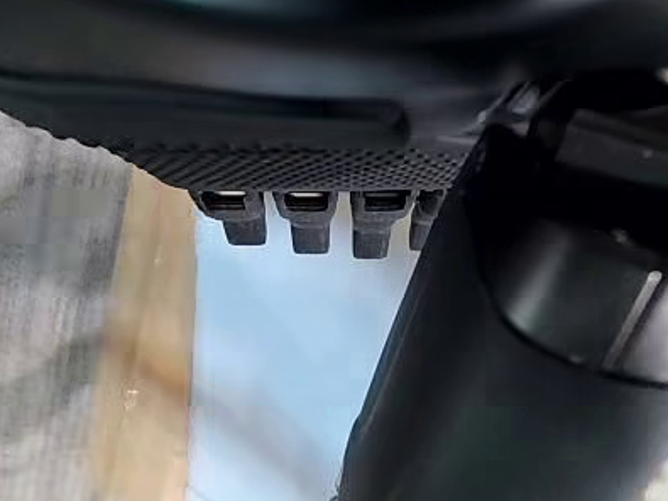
<question>Estimate the distance between the camera and pixel x=131, y=185. (in centimeters)</question>
<answer>63.2</answer>
<question>how far apart pixel x=124, y=427 and pixel x=391, y=403
(in centimeters)</question>
<answer>70.0</answer>
<question>Please compute the straight-line distance between pixel x=76, y=484 and pixel x=246, y=401. (in centimeters)</question>
<answer>36.0</answer>
<question>I'm checking: pixel x=124, y=427 further than 50 centimetres from the camera?</question>
<answer>Yep.</answer>
<question>Compute the depth of pixel x=115, y=459 in camera coordinates. (in centimeters)</question>
<answer>67.9</answer>
<question>Say the depth of pixel x=391, y=403. (in centimeters)</question>
<answer>7.0</answer>
<question>More than 50 centimetres between the camera and pixel x=76, y=484?</question>
<answer>Yep.</answer>
<question>Pixel x=411, y=476 and pixel x=246, y=401: which of them is farther from the lens?</question>
<answer>pixel x=246, y=401</answer>
